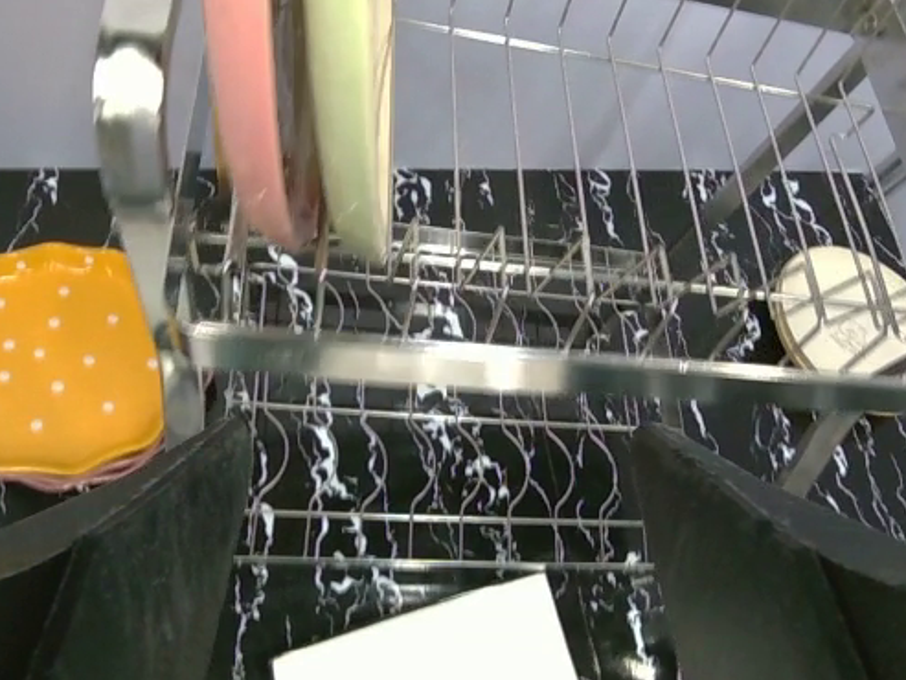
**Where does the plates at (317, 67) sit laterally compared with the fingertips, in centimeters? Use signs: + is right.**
-3.2

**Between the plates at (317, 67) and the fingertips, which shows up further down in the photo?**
The fingertips.

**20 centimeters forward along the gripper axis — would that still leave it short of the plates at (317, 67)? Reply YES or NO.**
NO.

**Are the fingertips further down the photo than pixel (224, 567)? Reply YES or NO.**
NO.

